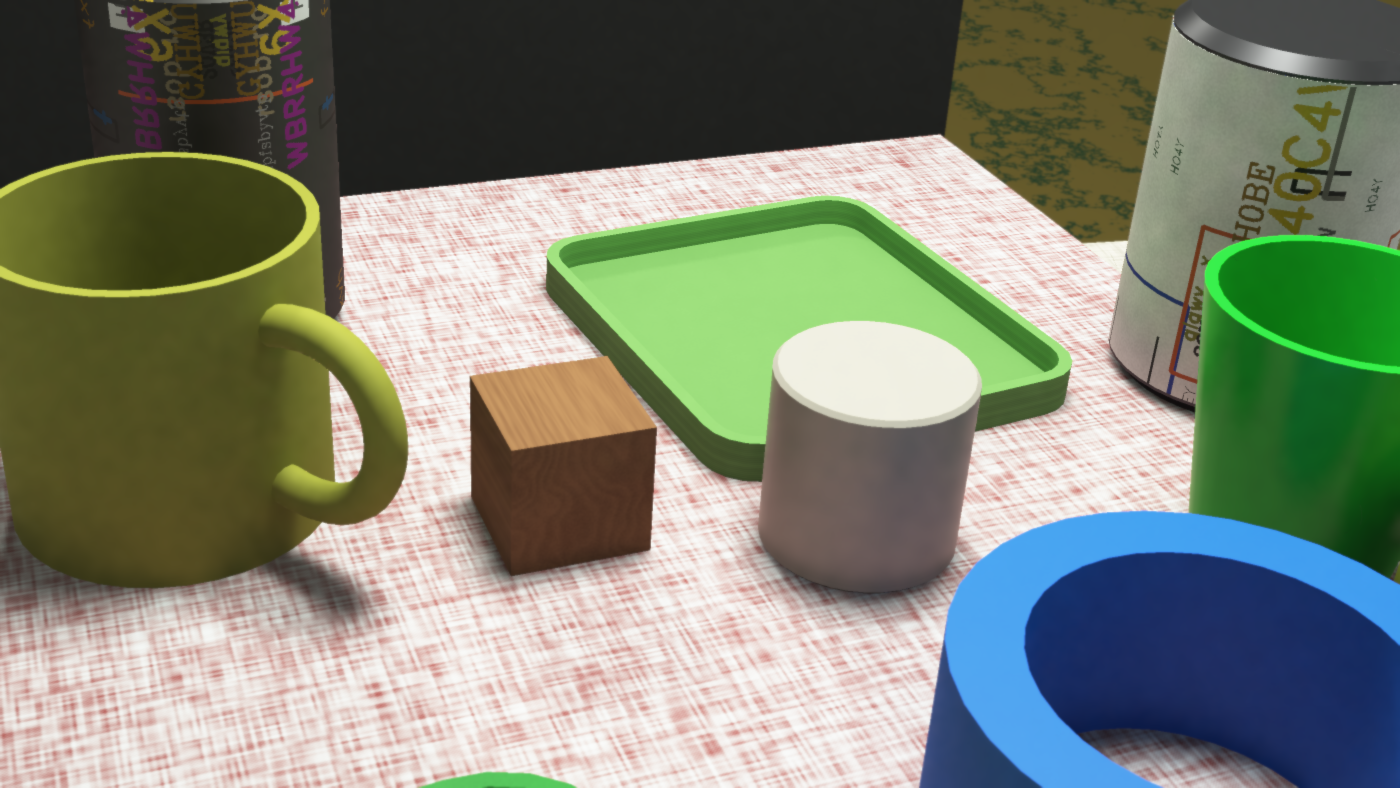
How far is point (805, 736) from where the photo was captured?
0.373 metres

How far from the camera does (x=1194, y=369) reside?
493 mm

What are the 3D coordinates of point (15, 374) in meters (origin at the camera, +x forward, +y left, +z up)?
(0.382, 0.152, 0.004)

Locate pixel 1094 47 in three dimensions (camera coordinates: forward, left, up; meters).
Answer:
(3.597, -0.824, 0.724)

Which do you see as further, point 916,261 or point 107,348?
point 916,261

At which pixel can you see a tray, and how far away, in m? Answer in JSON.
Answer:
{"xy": [766, 287], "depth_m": 0.550}

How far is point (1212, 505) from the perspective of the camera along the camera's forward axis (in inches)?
16.54

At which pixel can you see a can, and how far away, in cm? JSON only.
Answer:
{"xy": [1255, 159], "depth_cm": 45.8}

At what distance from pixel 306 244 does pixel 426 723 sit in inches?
4.40

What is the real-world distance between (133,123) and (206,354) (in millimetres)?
107

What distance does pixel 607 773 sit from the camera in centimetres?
35.9

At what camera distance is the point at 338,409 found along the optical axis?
477 mm

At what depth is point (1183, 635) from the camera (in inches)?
14.46

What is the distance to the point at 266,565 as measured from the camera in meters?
0.414

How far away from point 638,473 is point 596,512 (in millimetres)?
14

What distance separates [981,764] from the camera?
12.12 inches

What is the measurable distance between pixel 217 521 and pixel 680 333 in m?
0.167

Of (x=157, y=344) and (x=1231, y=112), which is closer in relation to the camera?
(x=157, y=344)
